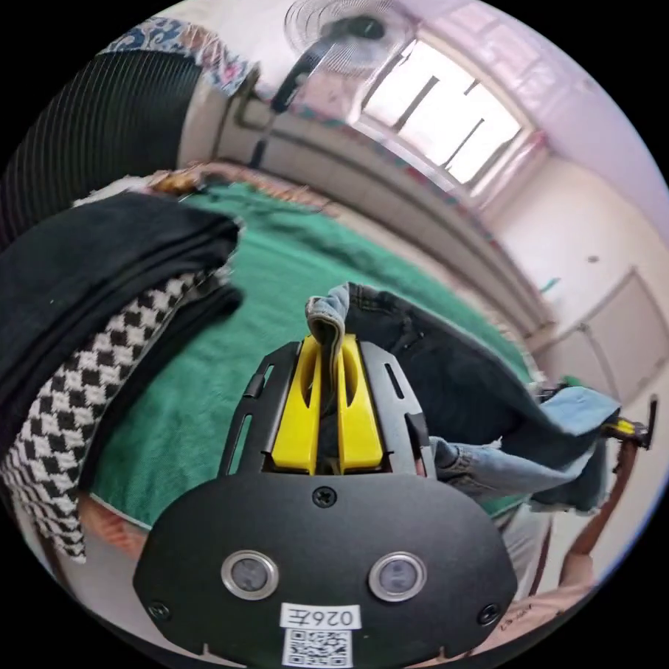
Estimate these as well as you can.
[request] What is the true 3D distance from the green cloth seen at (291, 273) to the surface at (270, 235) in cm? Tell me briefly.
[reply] Somewhere around 23.3cm.
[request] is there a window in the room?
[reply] yes, there's a bright window in the background.
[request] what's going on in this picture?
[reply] a black gripper with yellow fingers is holding a piece of denim clothing over a bed with a green cover, with folded clothes off to the left and a fan and window in the background.
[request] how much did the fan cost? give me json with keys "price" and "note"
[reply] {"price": null, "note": "can't tell the fan's price from a photo"}
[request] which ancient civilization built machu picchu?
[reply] the inca
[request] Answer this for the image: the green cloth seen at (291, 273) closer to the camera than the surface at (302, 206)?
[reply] Yep.
